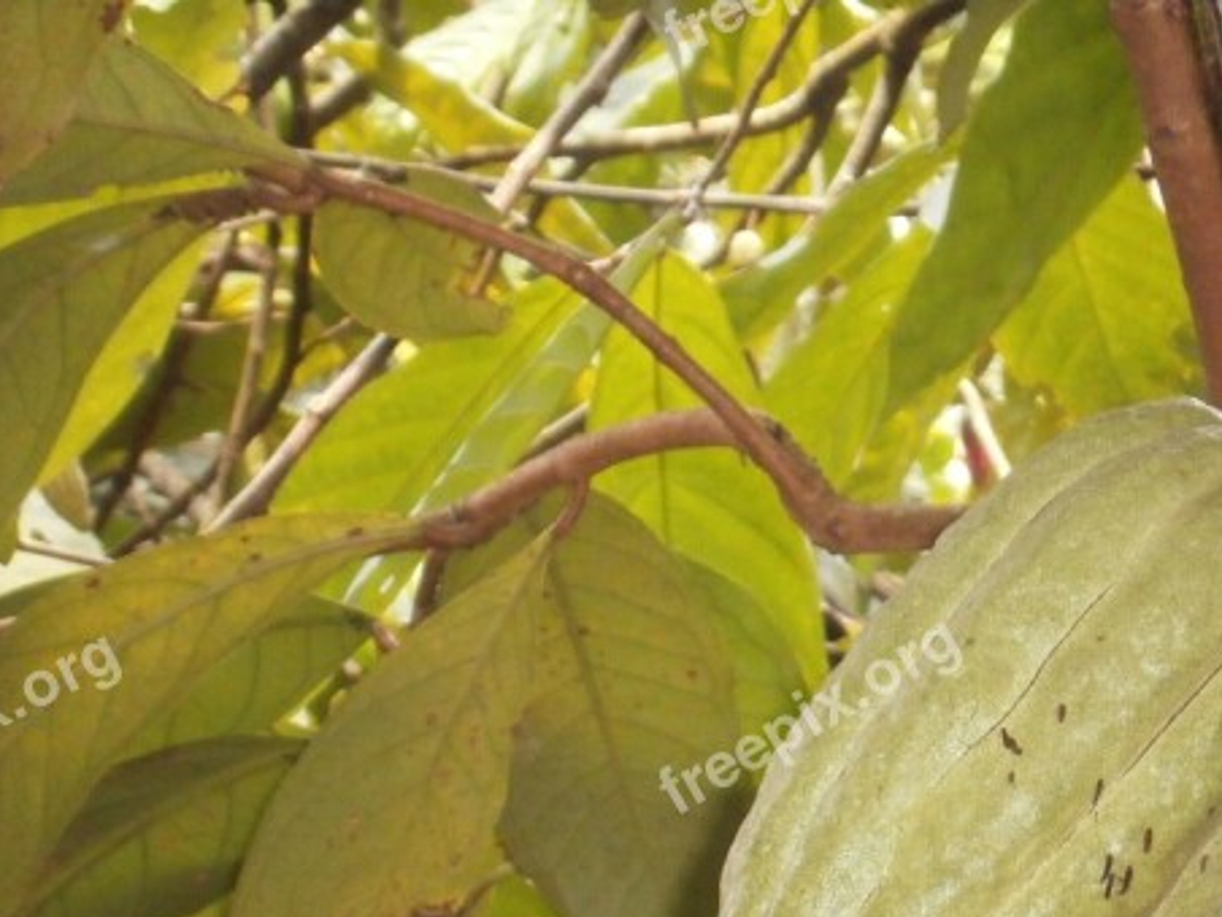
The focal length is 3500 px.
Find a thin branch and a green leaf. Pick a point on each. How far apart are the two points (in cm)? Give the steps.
Thin branch: at (590, 285), depth ~ 78.9 cm
Green leaf: at (623, 756), depth ~ 84.9 cm
Offset across the image ~ 10.5 cm
Depth offset = 84.9 - 78.9 = 6.0 cm
Distance = sqrt(offset across the image**2 + depth offset**2) = sqrt(10.5**2 + 6.0**2) = 12.1 cm
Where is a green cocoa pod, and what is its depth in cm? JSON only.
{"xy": [1034, 780], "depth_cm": 63.1}
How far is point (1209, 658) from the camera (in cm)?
64.4
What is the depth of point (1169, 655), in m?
0.641
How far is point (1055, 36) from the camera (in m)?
0.900
